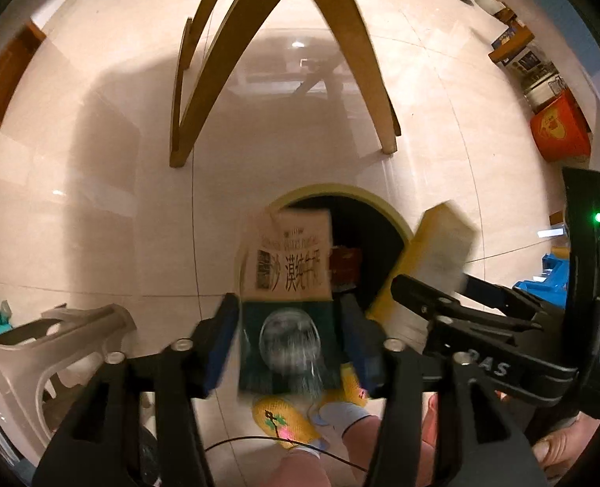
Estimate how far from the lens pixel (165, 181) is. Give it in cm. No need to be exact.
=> Pixel (165, 181) sits about 54 cm away.
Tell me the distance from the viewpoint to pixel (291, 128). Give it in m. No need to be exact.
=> It's 0.56 m away.
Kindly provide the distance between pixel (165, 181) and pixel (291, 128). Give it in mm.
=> roughly 357 mm
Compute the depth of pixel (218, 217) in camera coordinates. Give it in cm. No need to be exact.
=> The depth is 56 cm.
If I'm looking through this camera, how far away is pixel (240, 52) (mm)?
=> 221 mm from the camera.
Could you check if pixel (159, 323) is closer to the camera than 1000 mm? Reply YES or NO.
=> YES
